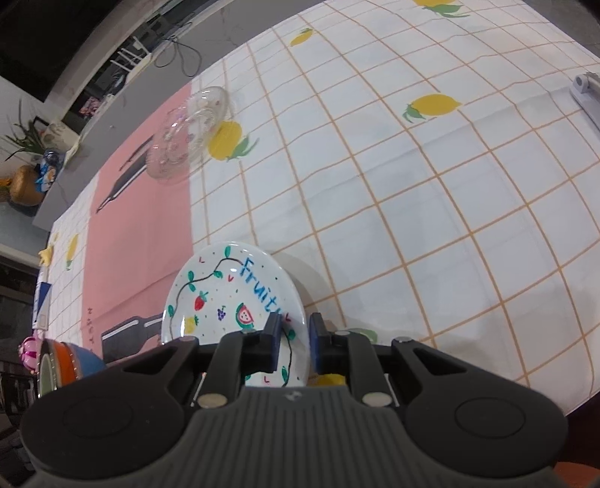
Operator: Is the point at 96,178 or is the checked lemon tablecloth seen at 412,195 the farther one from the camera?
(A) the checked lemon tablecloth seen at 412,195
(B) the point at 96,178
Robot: B
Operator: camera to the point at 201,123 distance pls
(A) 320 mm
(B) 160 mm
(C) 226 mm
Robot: A
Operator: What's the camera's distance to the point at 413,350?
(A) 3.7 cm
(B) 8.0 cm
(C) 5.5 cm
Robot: B
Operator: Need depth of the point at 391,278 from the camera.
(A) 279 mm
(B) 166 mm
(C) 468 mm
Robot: B
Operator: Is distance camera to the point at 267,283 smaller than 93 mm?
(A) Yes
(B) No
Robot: B
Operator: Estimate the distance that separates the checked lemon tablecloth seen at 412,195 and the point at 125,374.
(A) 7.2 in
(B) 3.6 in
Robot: A
